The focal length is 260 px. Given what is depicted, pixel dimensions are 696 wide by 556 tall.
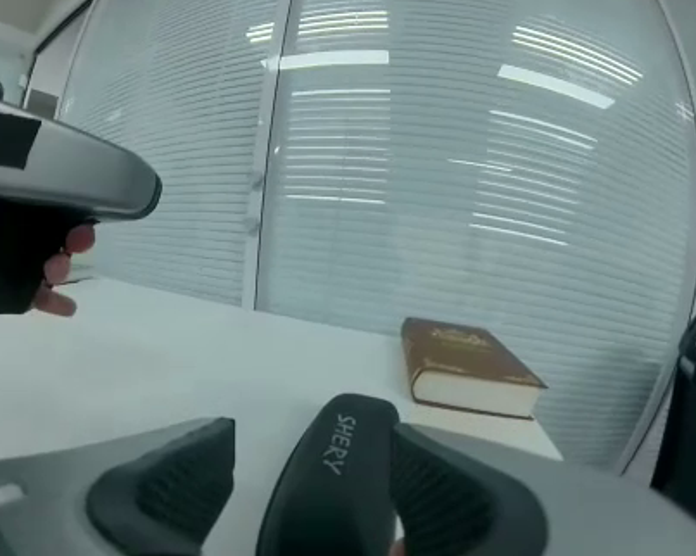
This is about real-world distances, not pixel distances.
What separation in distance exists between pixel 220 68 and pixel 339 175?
1.514 feet

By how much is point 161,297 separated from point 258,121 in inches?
19.02

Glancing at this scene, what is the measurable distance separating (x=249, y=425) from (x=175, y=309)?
389 millimetres

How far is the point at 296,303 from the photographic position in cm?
56.4

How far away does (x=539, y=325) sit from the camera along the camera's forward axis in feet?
1.606

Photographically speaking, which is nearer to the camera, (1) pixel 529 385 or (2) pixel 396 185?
(1) pixel 529 385

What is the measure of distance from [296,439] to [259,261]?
422 mm

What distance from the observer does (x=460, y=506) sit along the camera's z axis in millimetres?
51

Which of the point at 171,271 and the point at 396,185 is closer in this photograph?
the point at 396,185

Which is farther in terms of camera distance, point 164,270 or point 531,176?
point 164,270

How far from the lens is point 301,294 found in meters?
0.560

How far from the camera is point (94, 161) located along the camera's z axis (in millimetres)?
60

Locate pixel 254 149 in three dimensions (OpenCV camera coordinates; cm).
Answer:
(-20.1, -29.2, 53.0)

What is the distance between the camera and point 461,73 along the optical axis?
46.0 cm

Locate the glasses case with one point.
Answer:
[329, 520]

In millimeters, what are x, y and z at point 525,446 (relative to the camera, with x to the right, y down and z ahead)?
(205, 182, 236)

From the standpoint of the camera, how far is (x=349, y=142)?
1.680 ft

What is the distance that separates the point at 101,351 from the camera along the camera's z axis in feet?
0.876
